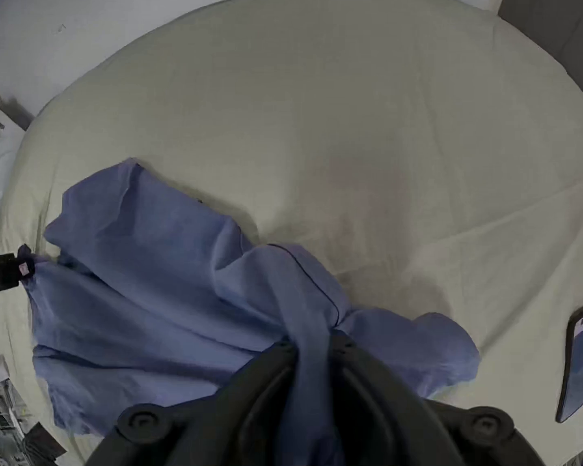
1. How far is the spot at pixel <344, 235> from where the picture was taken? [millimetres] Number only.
185
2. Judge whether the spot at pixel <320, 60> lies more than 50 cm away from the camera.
no
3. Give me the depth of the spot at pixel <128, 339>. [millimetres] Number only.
176
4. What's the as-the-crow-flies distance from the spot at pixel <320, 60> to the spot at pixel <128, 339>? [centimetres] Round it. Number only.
39
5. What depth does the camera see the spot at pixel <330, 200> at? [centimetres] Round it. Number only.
19
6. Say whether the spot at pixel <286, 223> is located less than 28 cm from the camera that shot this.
yes
